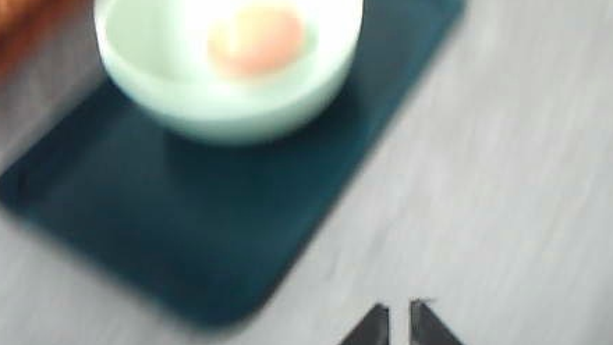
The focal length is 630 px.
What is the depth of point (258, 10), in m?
0.36
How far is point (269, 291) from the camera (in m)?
0.31
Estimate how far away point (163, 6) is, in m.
0.35
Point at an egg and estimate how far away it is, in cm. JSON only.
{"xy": [254, 42], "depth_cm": 36.2}
